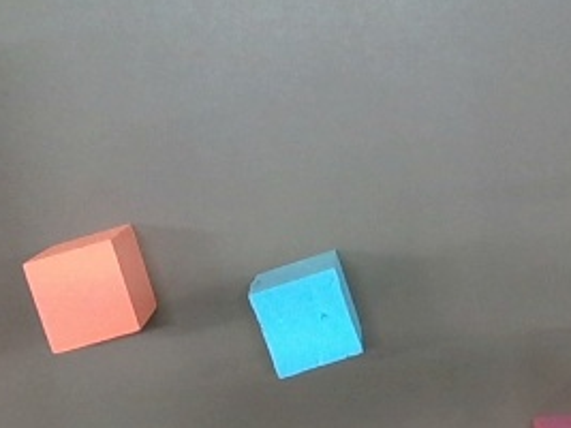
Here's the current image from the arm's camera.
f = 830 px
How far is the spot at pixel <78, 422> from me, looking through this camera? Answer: 0.604 m.
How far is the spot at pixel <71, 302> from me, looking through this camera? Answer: 0.527 m.
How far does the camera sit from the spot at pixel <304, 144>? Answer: 0.566 m.
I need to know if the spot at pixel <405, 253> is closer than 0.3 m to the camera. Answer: Nope.
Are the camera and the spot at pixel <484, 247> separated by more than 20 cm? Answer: Yep.
